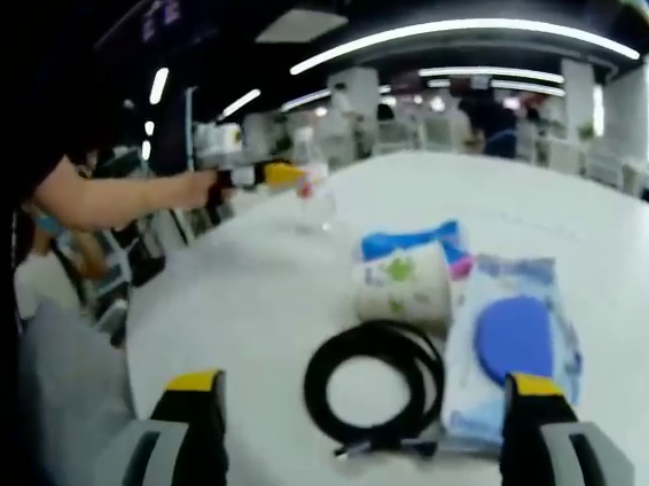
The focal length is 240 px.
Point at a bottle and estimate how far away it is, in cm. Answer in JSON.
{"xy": [315, 194], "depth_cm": 37.6}
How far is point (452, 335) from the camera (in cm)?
18.1
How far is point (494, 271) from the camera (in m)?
0.243
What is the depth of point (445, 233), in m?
0.288
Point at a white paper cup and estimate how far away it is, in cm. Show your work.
Location: (404, 285)
Edge pixels: (354, 289), (450, 281)
Size in pixels = sqrt((450 - 354)**2 + (289 - 281)**2) = 96 px
Actual size ~ 7.8 cm
Depth = focal length * actual size / size in pixels = 240 * 7.8 / 96 = 19.5 cm
